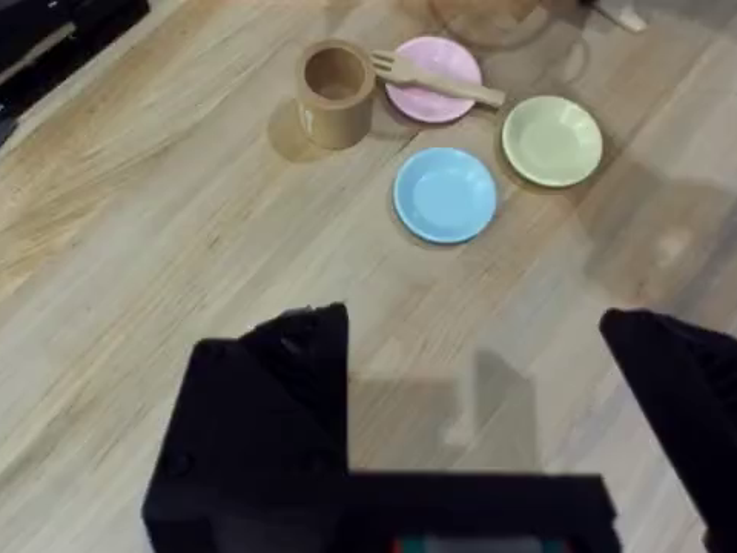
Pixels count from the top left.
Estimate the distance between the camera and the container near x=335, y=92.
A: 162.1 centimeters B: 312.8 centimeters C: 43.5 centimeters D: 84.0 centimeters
C
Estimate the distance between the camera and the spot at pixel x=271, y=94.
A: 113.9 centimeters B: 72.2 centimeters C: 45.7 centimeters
C
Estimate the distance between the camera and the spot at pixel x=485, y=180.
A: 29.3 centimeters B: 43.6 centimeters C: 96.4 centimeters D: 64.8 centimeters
B
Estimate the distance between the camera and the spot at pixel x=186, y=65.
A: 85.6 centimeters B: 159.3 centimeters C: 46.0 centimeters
C
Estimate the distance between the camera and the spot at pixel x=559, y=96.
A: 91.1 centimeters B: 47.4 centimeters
B
